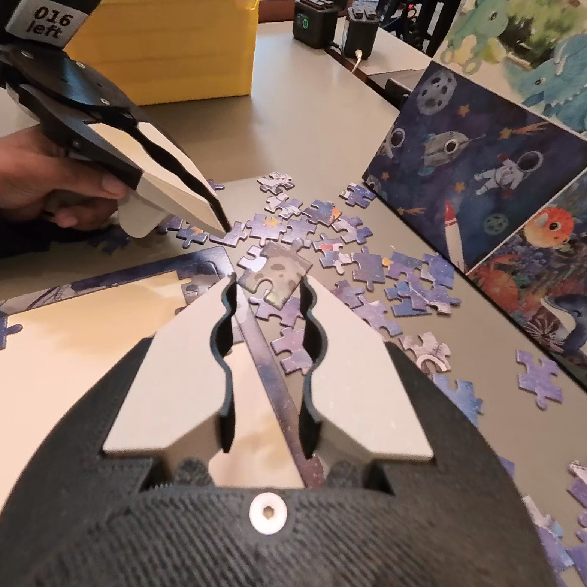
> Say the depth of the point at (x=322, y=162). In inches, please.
Looks like 14.2 in.
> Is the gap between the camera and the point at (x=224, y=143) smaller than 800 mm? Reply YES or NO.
YES
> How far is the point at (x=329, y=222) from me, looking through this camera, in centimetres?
I'd estimate 29.9 cm.
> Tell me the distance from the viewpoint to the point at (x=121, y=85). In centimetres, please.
Approximately 36.3 cm.
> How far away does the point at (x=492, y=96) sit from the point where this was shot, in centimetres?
About 24.6 cm.
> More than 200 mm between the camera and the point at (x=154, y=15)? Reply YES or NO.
YES
